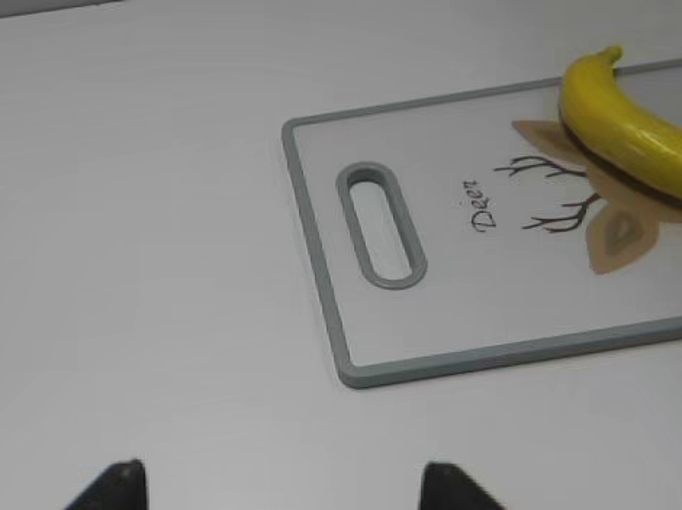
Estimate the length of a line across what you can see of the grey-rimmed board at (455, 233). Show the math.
Physical size ≈ 22.1 cm
Endpoints: (311, 256), (665, 201)
Apparent size = √((665 - 311)² + (256 - 201)²) = 358 px
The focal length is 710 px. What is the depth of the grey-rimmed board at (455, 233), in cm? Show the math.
Distance from the camera = focal length × physical size / apparent size = 710 × 22.1 / 358 = 43.8 cm
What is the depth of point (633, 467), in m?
0.353
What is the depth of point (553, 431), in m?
0.367
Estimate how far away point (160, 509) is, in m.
0.357
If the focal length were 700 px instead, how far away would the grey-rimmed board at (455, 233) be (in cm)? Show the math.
Distance from the camera = focal length × physical size / apparent size = 700 × 22.1 / 358 = 43.2 cm
